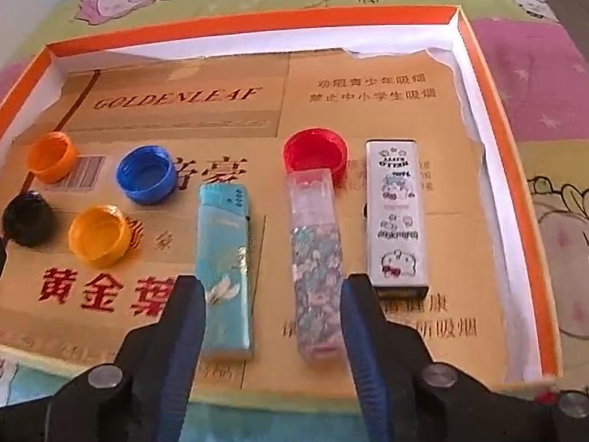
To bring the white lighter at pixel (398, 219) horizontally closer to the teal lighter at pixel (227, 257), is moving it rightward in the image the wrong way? Yes.
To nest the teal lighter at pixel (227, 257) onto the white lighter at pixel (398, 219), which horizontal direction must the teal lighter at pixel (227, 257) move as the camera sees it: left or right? Right.
